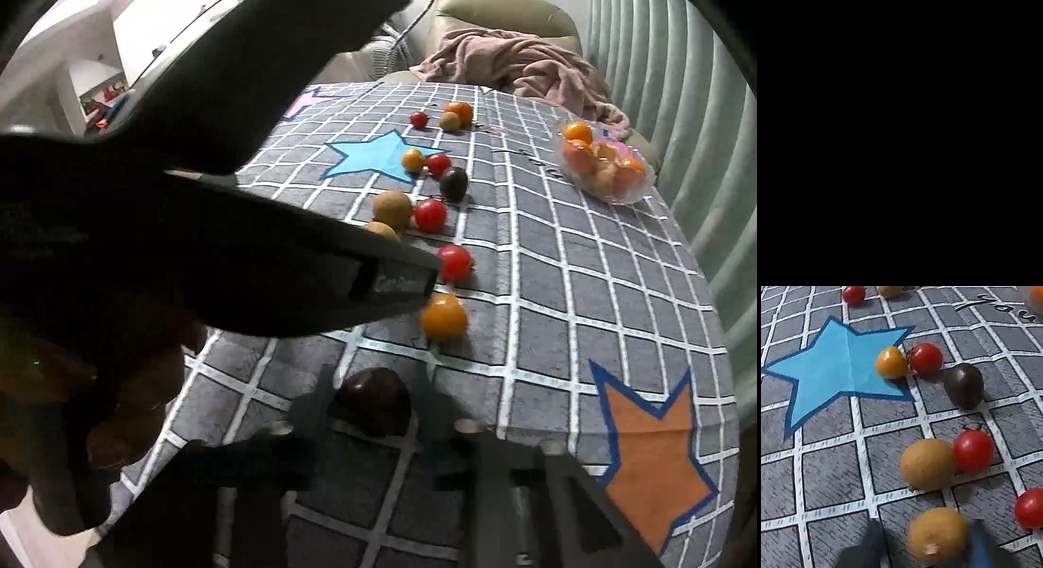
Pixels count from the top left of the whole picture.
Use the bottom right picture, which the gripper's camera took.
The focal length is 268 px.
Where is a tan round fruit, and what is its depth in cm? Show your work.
Position in the image: (938, 541)
Edge pixels: (907, 535), (967, 535)
Apparent size = 967 - 907 = 60 px
True size ≈ 2.6 cm
Distance = focal length · true size / apparent size = 268 · 2.6 / 60 = 11.6 cm
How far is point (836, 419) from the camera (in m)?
0.159
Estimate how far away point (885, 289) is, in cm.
22.3
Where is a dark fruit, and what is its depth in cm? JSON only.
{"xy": [964, 385], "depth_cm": 15.0}
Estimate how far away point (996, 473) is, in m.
0.143
